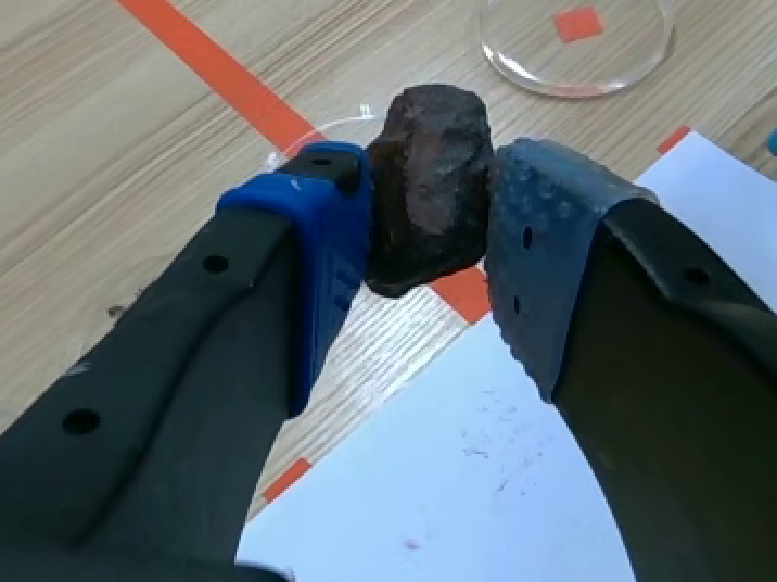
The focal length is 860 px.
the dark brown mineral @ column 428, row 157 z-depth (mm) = 131
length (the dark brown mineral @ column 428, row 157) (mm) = 32
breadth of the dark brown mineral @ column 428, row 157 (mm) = 17
